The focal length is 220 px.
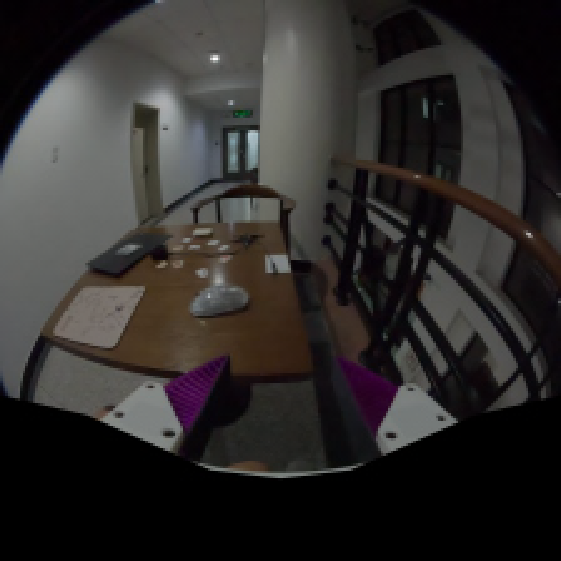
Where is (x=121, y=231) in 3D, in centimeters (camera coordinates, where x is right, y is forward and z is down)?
(-217.5, 234.6, -65.6)

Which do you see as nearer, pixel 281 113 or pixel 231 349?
pixel 231 349

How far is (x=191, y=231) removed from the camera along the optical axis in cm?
81.9

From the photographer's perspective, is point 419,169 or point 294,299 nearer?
point 294,299

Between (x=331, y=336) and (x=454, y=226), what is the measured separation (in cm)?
328.2

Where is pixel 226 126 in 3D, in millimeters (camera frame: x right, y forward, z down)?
(-1700, 5469, -4801)

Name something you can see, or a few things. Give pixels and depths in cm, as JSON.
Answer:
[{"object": "wooden table", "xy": [176, 339], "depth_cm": 36.1}, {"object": "railing", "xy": [414, 239], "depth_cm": 64.5}, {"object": "pale grey mouse", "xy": [221, 299], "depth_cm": 44.3}, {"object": "white pillar", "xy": [306, 101], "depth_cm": 121.8}, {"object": "pale rectangular mat", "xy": [96, 316], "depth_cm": 37.2}, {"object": "dark laptop", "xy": [118, 256], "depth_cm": 60.9}]

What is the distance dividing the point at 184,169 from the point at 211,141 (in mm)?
2271

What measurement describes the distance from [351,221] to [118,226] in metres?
2.809

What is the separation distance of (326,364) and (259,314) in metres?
0.916

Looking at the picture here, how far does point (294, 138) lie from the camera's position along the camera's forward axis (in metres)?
1.430

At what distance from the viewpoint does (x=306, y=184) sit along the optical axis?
1.594m

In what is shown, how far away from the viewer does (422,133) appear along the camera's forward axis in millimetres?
3334

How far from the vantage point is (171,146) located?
3375 millimetres

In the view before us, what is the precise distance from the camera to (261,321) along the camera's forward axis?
1.372 feet

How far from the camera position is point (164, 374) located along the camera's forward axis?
1.002ft

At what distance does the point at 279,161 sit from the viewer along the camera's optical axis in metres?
1.602

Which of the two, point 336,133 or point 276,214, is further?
point 276,214
